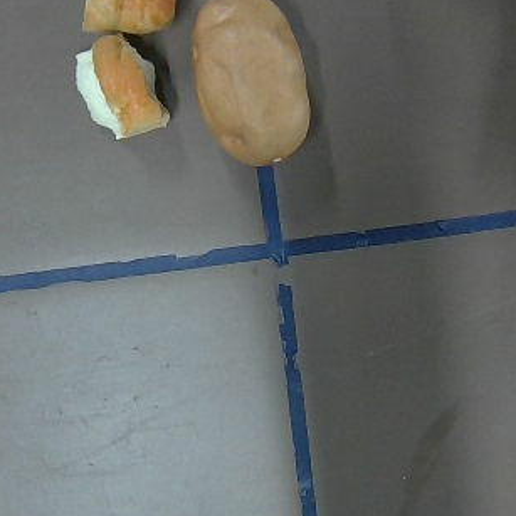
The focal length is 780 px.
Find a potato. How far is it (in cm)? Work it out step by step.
Position in the image: (246, 54)
Opposite edges: (197, 86), (303, 68)
Size in the image = √((303 - 197)² + (86 - 68)²) = 108 px
Real size ≈ 5.7 cm
Depth = focal length · real size / size in the image = 780 · 5.7 / 108 = 41.2 cm
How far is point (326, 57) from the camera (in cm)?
45.8
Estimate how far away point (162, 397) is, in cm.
49.7
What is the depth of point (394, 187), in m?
0.474
